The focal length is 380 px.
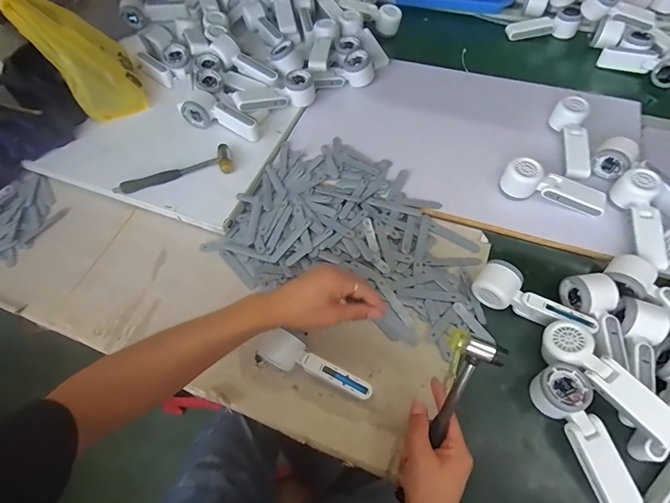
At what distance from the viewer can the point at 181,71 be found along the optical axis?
2.600 ft

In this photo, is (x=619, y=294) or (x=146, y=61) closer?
(x=619, y=294)

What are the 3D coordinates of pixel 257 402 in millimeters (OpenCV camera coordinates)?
(-109, 214, 532)

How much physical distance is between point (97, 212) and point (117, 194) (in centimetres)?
8.1

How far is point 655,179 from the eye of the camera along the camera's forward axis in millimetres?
583

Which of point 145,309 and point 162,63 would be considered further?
point 162,63

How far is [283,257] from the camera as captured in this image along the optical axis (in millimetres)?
618

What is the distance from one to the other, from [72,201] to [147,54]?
13.48 inches

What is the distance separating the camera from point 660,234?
558mm

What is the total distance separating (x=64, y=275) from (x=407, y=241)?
59.4 cm

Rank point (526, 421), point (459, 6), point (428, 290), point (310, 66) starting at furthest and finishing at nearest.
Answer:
point (459, 6) → point (310, 66) → point (428, 290) → point (526, 421)

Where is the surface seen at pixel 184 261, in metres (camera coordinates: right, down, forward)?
(-0.261, 0.017, 0.653)

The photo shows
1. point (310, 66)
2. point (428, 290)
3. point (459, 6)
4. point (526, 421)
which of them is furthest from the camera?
point (459, 6)

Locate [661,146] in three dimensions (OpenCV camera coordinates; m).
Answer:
(0.598, -0.192, 0.689)

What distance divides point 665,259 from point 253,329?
23.20 inches

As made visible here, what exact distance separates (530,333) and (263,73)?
0.721 metres

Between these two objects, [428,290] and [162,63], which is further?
[162,63]

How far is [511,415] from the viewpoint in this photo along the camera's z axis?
1.620ft

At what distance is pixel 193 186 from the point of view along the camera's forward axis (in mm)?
690

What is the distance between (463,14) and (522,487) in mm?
1011

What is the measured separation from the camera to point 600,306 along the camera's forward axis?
0.525m

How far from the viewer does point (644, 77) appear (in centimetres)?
79.5

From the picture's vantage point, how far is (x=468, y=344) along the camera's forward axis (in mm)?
396
